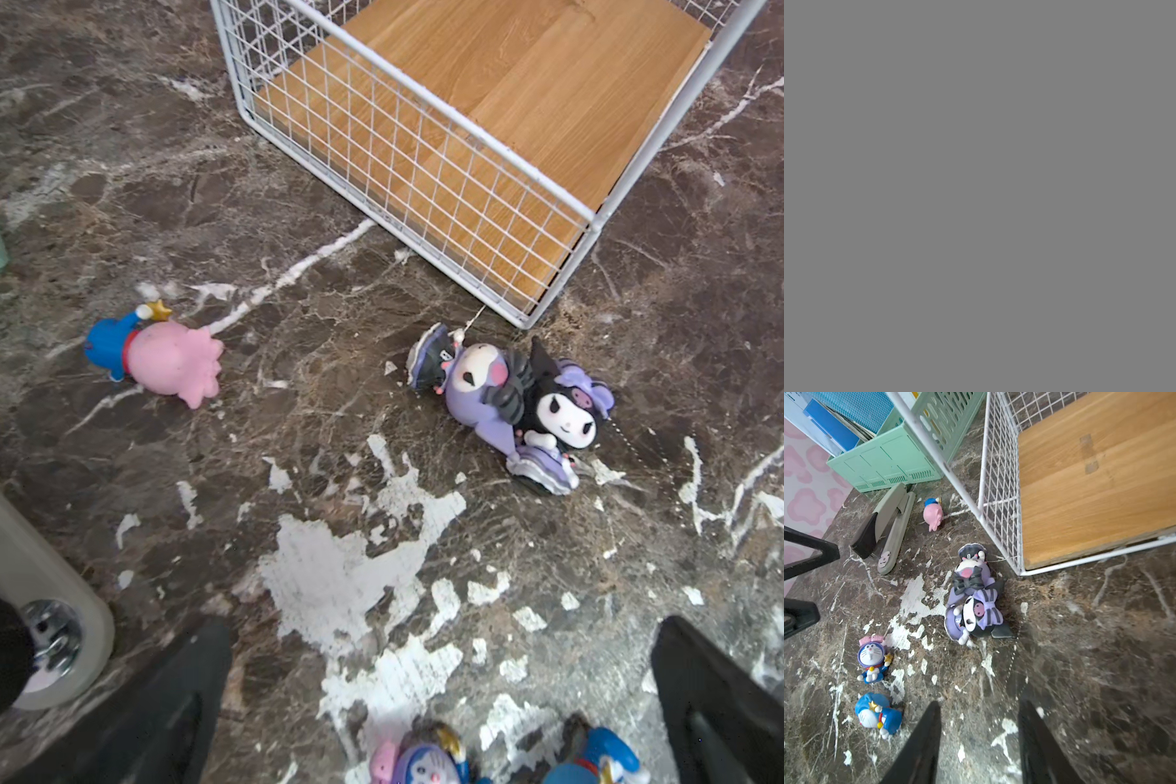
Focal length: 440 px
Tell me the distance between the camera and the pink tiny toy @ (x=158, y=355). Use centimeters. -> Around 17.9 centimetres.
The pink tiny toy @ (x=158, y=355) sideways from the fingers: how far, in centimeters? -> Best guess: 11.5 centimetres left.
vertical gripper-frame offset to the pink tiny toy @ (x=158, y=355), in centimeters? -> Shift 1.9 centimetres up to line up.
